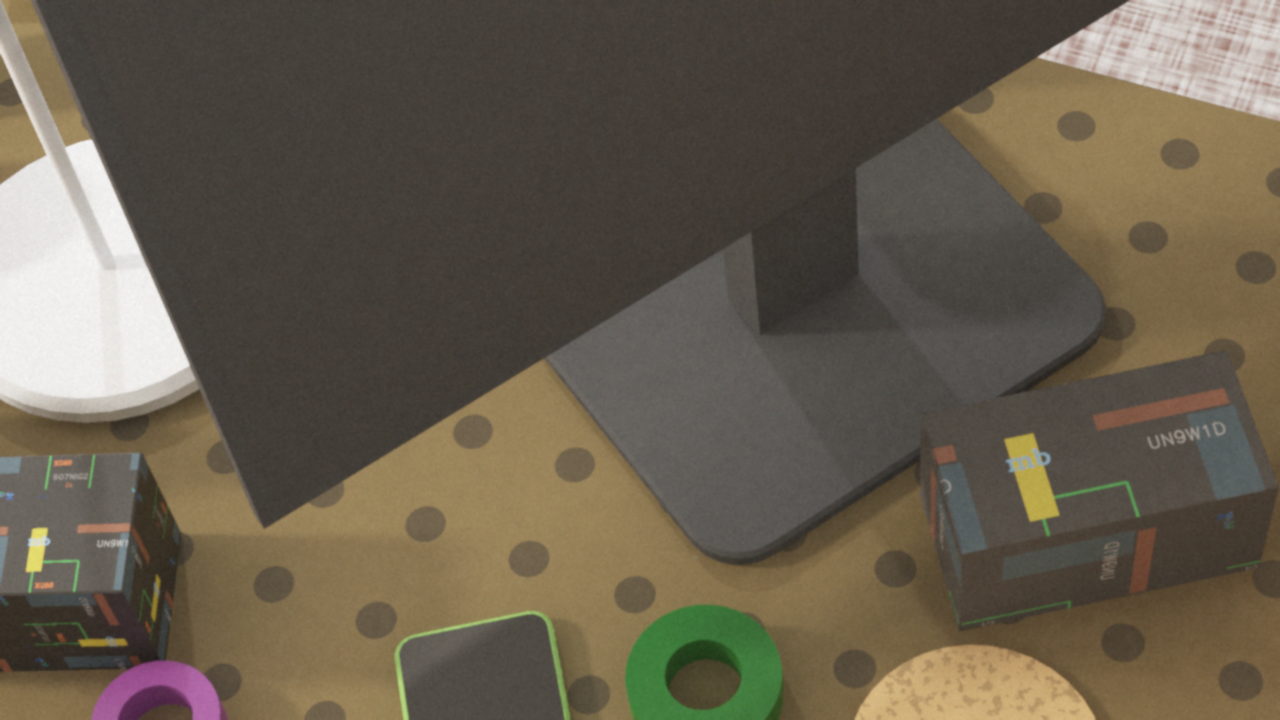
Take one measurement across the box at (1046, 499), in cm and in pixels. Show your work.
Physical span: about 14.1 cm
Opposite edges: (929, 524), (1265, 453)
Apparent span = sqrt((1265 - 929)^2 + (524 - 453)^2) = 343 px
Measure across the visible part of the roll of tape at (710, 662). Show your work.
Physical span: about 6.3 cm
Opposite edges: (627, 662), (780, 662)
Apparent span = 780 - 627 = 153 px
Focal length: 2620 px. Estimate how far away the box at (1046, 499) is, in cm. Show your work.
Distance = focal length * physical span / apparent span = 2620 * 14.1 / 343 = 107.7 cm
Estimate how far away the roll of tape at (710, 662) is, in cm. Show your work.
Distance = focal length * physical span / apparent span = 2620 * 6.3 / 153 = 107.9 cm
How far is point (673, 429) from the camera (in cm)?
115.2
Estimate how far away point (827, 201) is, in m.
1.12
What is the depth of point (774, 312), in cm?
116.7
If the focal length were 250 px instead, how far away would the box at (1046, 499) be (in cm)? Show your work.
Distance = focal length * physical span / apparent span = 250 * 14.1 / 343 = 10.3 cm
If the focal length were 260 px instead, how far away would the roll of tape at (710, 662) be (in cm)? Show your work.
Distance = focal length * physical span / apparent span = 260 * 6.3 / 153 = 10.7 cm
